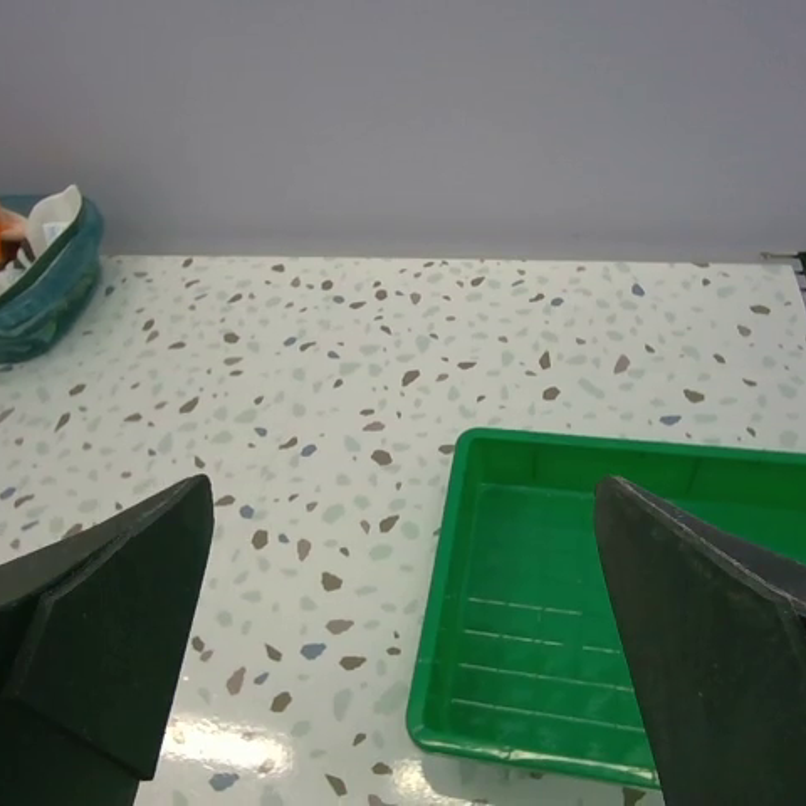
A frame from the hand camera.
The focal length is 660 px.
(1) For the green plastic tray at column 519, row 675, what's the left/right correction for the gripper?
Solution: right: 0.080m
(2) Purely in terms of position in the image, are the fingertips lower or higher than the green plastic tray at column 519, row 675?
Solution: higher
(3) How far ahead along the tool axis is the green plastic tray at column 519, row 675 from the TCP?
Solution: 0.074m
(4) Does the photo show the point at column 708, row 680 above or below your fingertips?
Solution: below
